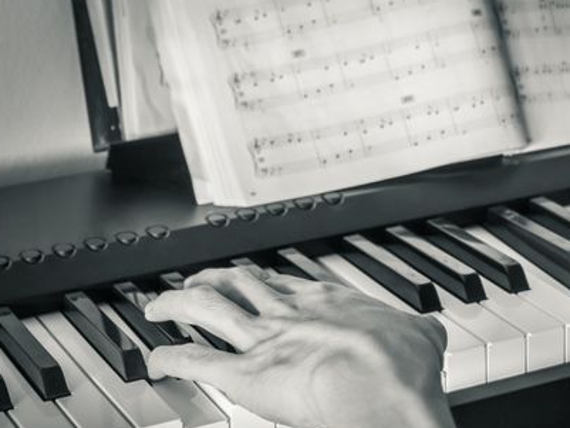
How far is the white key at pixel (458, 339) from where the picture was taken?
A: 52.7 centimeters B: 98.7 centimeters
B
In this picture, how far from the camera is the spot at (179, 104)?
A: 30.7 centimeters B: 58.4 centimeters C: 110.9 centimeters D: 16.2 centimeters
C
What's the spatial distance between the spot at (239, 3) and the white key at pixel (458, 339)?
A: 25.4 centimeters B: 36.3 centimeters C: 74.4 centimeters D: 52.0 centimeters
A
Tell me how far into the scene the spot at (394, 47) sits, measured from the camera.
A: 71.9 centimeters B: 180.0 centimeters C: 284.9 centimeters D: 113.8 centimeters
D
Judge whether the spot at (239, 3) lies more than 55 centimeters away from the camera.
A: Yes B: No
A
